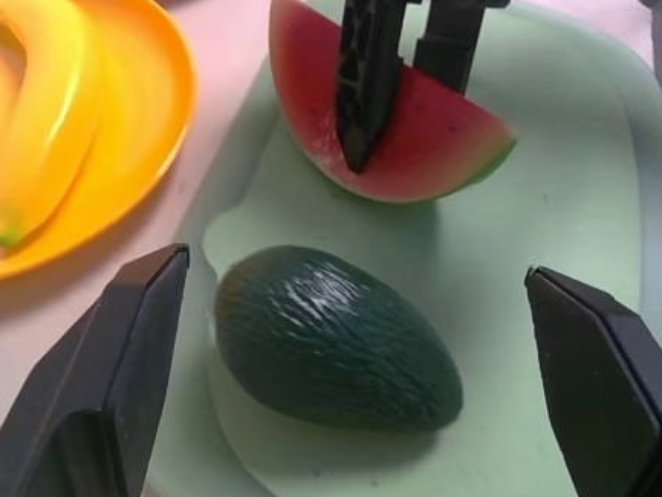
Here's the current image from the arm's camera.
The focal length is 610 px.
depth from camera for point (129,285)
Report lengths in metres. It's about 0.101 metres away.
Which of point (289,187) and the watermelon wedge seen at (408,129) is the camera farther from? My answer is point (289,187).
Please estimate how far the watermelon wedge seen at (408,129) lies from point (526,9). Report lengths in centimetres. Just about 18.4 centimetres.
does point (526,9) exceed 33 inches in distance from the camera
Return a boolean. false
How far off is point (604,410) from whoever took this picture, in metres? It's roughly 0.095 metres from the lens.
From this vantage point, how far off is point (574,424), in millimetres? The camera is 105 millimetres from point (574,424).
